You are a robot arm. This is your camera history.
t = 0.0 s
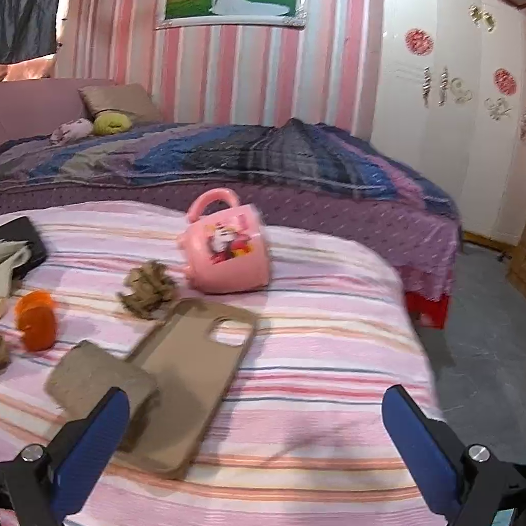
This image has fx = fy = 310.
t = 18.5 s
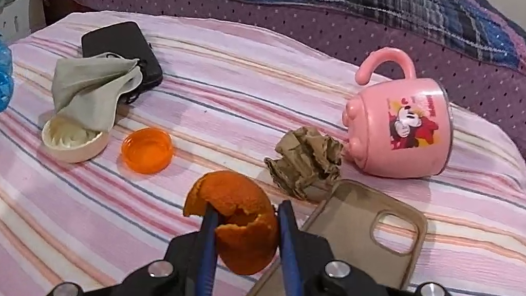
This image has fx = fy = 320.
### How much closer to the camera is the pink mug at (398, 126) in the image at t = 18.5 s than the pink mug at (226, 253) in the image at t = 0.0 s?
5.7 cm

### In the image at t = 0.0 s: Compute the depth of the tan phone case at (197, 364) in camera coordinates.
roughly 21.1 cm

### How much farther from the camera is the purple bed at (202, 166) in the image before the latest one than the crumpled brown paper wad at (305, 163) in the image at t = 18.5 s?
60.0 cm

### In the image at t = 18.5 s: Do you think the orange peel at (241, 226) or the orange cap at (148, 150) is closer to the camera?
the orange peel

